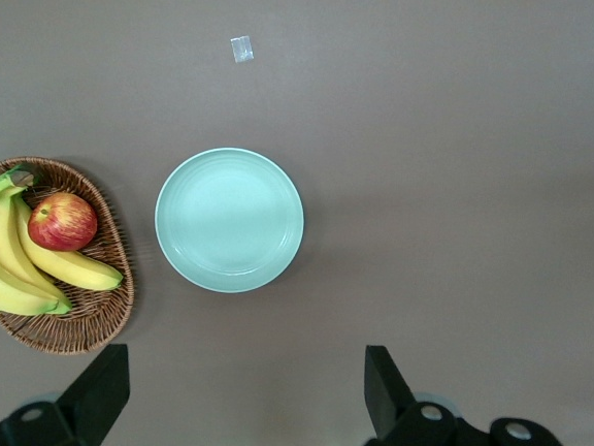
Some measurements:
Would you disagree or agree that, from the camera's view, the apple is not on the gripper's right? agree
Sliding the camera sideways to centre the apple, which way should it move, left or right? left
